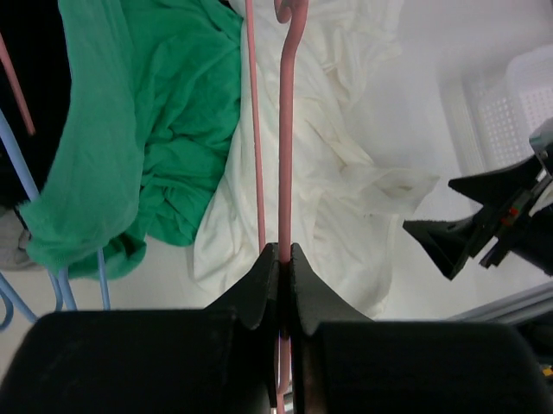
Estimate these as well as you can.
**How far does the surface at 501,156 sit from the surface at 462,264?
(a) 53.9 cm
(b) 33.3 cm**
b

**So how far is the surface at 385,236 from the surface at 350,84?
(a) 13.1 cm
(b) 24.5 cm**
b

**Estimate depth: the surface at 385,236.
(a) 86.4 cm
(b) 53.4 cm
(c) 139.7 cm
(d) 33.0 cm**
b

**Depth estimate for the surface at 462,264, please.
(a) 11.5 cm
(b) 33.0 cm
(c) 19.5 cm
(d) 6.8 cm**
b

